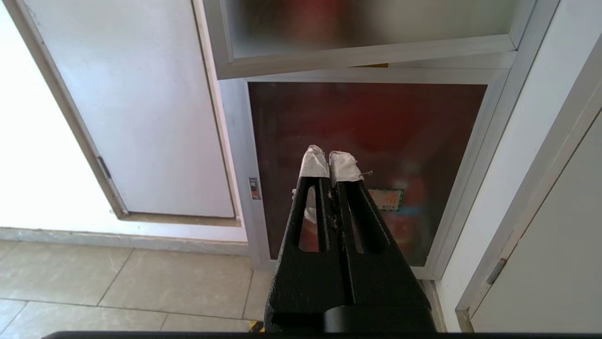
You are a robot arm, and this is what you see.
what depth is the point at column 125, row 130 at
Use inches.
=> About 44.0 in from the camera.
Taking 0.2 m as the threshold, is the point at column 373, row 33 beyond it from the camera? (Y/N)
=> Y
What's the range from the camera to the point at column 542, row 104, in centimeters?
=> 61.0 cm or so.
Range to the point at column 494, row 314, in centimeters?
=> 84.6 cm.
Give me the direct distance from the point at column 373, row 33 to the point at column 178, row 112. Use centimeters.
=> About 75.1 cm apart.
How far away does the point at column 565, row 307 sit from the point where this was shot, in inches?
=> Estimated at 23.6 in.
